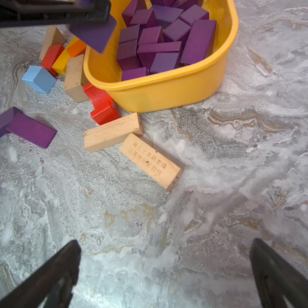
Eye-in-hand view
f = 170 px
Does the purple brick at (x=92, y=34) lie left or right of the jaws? Left
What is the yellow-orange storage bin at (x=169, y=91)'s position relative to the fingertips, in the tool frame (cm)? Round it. Right 1 cm; up 6 cm; forward 13 cm
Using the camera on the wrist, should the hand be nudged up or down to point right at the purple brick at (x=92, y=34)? Up
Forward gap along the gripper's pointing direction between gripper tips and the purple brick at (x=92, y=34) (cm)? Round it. 10 cm
